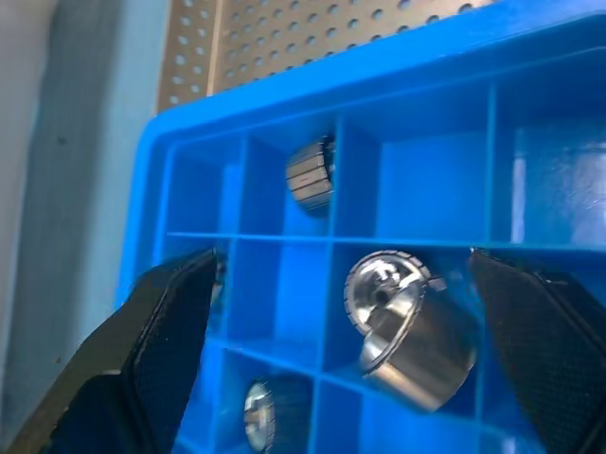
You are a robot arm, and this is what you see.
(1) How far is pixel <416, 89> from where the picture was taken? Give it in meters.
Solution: Roughly 0.123 meters.
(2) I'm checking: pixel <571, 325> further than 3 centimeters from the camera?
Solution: yes
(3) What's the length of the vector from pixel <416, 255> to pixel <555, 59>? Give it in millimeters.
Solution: Around 78 millimeters, point to point.
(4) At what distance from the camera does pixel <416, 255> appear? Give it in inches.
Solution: Approximately 5.8 inches.
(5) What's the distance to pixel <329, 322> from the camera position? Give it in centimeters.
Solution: 14.6 centimeters from the camera.
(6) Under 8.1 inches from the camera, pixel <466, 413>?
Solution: yes
